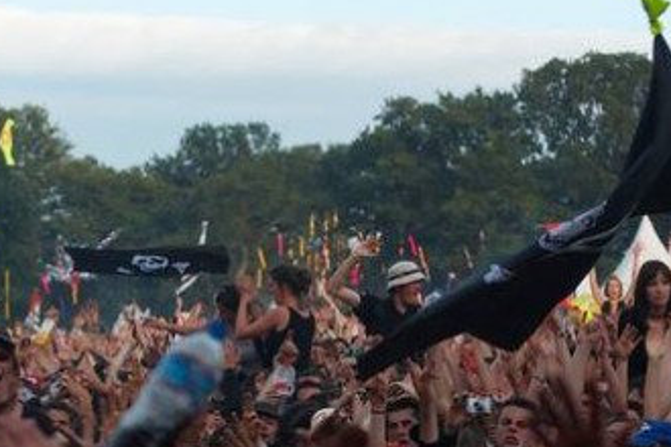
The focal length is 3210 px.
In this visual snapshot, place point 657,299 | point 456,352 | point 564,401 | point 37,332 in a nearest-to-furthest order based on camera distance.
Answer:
point 564,401 → point 657,299 → point 456,352 → point 37,332

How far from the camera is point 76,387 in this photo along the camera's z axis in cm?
1382

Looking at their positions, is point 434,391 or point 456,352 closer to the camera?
point 434,391

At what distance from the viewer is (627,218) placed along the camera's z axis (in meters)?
12.7

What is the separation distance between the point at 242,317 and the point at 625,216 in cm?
496

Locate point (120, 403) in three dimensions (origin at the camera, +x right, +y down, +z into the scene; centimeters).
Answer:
(-85, 71, 1273)

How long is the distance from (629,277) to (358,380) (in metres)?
25.8

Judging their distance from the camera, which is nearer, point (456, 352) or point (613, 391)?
point (613, 391)

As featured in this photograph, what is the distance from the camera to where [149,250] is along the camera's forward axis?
64.1ft

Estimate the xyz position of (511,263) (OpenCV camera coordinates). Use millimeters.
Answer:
(697, 157, 12753)

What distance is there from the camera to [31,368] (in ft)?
74.6

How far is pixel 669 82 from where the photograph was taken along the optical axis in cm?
1306

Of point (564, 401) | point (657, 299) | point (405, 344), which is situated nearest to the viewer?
point (564, 401)

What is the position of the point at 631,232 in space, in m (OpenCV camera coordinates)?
(6.05, 0.19, 65.92)

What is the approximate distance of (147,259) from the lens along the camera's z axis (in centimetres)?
1975

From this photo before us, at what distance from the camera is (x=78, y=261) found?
1994cm

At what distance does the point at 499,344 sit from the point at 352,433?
5.79m

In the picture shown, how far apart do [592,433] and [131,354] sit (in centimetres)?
1674

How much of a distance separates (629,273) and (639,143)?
26.6 meters

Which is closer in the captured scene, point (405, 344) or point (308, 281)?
point (405, 344)

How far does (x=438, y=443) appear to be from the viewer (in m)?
12.6

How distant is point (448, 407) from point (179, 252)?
20.6 ft

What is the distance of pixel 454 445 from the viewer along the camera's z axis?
13249 mm
